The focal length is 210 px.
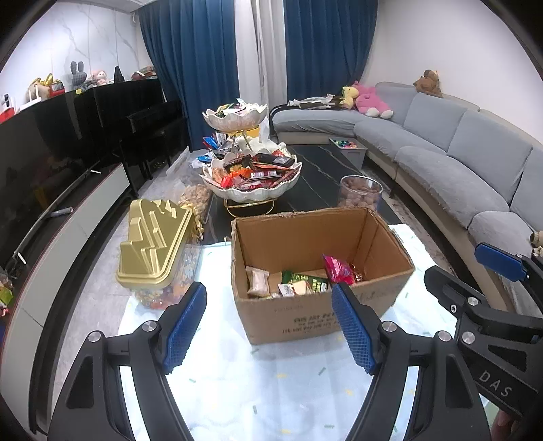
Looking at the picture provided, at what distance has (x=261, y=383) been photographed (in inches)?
10.01

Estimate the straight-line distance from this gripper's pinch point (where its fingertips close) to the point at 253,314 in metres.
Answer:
0.116

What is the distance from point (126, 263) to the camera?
29.1cm

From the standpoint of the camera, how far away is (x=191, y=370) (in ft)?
0.882

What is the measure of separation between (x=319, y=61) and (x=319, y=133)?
1.205 meters

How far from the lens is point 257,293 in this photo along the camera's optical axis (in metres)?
0.343

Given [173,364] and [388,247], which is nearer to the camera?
[173,364]

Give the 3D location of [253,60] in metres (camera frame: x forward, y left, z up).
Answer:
(1.814, 0.177, 1.957)

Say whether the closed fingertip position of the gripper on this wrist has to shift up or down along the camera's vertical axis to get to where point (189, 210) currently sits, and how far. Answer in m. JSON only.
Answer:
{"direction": "up", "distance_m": 0.080}

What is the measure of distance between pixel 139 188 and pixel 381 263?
2.022m

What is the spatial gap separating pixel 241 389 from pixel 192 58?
283.7cm

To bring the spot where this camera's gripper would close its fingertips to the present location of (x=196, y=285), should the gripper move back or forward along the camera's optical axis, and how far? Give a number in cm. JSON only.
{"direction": "back", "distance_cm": 2.3}

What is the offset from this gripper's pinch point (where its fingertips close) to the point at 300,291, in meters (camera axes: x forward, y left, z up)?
(0.219, -0.055, -0.071)

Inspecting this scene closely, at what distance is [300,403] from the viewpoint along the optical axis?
225mm

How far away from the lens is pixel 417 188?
99.1 centimetres

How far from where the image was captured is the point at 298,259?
384 millimetres

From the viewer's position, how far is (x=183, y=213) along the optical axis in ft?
1.361

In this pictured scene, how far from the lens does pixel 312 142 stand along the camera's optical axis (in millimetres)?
1802

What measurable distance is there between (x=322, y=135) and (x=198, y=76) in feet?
5.305

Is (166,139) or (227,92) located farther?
(227,92)

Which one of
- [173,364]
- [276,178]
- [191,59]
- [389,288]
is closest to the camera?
[173,364]

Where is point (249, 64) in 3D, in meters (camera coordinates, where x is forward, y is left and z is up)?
(1.842, 0.224, 1.918)

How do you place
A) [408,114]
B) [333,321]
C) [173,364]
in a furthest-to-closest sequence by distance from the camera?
[408,114]
[333,321]
[173,364]

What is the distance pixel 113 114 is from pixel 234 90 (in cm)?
139.1

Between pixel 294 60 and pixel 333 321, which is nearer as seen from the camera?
pixel 333 321

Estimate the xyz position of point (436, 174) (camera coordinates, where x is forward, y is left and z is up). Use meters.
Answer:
(0.781, -0.857, 0.286)

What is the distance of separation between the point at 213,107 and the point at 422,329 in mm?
2672
